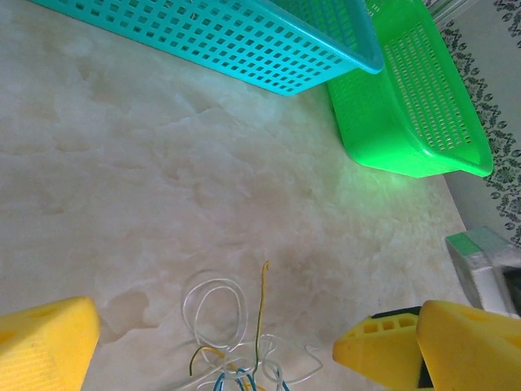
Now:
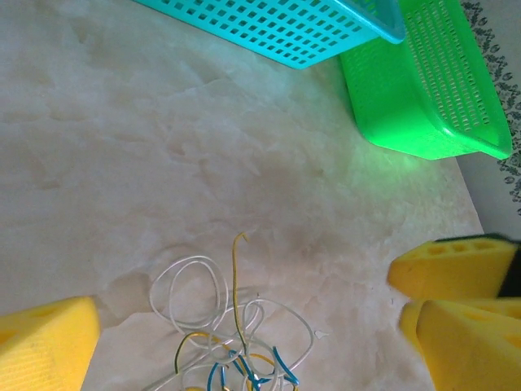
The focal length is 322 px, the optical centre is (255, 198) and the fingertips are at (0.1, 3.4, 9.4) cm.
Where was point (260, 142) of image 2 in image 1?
[250, 165]
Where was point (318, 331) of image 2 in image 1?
[309, 346]
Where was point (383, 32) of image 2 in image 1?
[361, 64]
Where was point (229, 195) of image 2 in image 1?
[222, 217]
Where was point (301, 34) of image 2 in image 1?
[287, 66]
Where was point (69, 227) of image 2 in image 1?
[73, 249]
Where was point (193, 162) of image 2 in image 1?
[187, 186]
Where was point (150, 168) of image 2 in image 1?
[147, 193]
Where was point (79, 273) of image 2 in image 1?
[81, 292]
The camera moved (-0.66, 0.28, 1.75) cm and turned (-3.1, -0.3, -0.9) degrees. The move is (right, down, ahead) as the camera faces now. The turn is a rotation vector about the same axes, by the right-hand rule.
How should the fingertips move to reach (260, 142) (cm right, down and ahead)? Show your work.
Match in image 1: (250, 165)
Lens distortion: small
Without the rotation = (250, 165) rotated by (3.1, 0.3, 0.9) degrees = (252, 147)
Disparity in x = 252 − 260 = -8 px, too small to triangulate
Depth ≈ 29.1 cm
Right of the camera = (x − centre x) × depth ÷ focal length = (260 − 255) × 29.1 ÷ 322 = 0.5 cm
Down from the camera = (y − centre y) × depth ÷ focal length = (142 − 198) × 29.1 ÷ 322 = -5.1 cm
From the fingertips = (right, down, depth) − fingertips = (0.5, -5.1, 29.1) − (0.1, 3.4, 9.4) = (0.4, -8.5, 19.7) cm
Between the fingers? no
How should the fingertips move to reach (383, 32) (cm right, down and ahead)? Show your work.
Match in image 1: (361, 64)
Lens distortion: small
Without the rotation = (361, 64) rotated by (3.1, 0.3, 0.9) degrees = (368, 45)
Disparity in x = 368 − 383 = -15 px
Pixels from centre = 368 − 255 = 113 px
Depth = (focal length × move right − pixels from centre × move ahead) ÷ disparity = (322 × (-0.66) − 113 × 1.75) ÷ (-15) = (-212.52 − 197.75) ÷ (-15) = -410.27 ÷ (-15) = 27.4 cm
Right of the camera ≈ 11.1 cm
Down from the camera ≈ -14.3 cm
From the fingertips = (right, down, depth) − fingertips = (11.1, -14.3, 27.4) − (0.1, 3.4, 9.4) = (11.0, -17.7, 18.0) cm
Between the fingers? no
